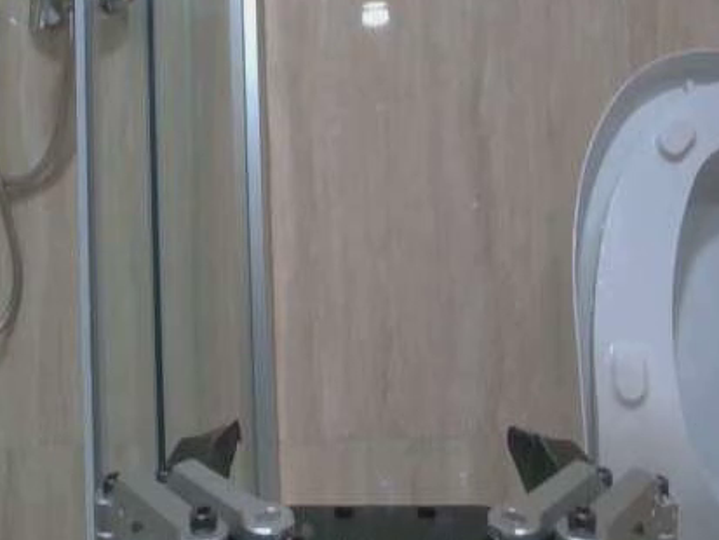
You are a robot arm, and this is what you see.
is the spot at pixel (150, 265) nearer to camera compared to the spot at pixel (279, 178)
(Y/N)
Y
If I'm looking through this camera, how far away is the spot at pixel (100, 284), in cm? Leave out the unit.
48.1
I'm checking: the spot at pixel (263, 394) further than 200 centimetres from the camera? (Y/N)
N
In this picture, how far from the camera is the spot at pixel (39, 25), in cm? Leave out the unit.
86.9
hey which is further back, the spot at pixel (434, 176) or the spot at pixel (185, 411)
spot at pixel (434, 176)
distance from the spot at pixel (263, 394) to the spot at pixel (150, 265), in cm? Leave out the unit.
37.0
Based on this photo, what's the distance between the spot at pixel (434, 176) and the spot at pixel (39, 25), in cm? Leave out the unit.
65.1
